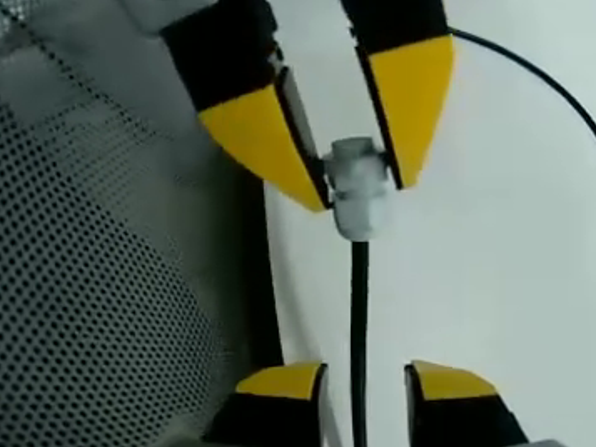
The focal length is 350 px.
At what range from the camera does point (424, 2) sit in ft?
0.197

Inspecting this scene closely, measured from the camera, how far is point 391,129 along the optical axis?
8.3cm

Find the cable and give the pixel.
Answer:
(358,292)

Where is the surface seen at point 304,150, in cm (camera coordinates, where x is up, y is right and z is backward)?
(1.9, 0.1, -9.2)

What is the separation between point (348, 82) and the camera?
230mm

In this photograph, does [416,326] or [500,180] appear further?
[500,180]

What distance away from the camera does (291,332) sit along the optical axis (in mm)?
175

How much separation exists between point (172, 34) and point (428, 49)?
0.190 ft

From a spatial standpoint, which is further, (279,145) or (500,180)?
(500,180)

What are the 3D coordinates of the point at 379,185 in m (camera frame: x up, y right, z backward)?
(0.011, 0.024, -0.100)

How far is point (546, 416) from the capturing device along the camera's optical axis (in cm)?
15.5

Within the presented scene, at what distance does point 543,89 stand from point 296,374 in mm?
310

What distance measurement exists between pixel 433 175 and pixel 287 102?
0.497 feet

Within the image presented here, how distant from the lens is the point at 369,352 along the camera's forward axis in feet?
0.565

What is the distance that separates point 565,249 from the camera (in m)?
0.192

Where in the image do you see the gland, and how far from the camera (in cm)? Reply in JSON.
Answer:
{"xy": [354, 175], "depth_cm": 10.0}

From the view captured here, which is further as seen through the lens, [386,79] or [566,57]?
[566,57]

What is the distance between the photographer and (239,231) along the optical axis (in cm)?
20.5

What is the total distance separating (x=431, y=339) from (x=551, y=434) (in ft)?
0.370
